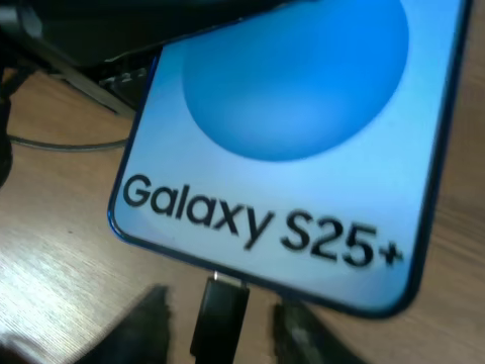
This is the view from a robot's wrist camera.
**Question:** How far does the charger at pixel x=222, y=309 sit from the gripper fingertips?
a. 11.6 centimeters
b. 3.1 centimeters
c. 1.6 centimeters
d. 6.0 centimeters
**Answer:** c. 1.6 centimeters

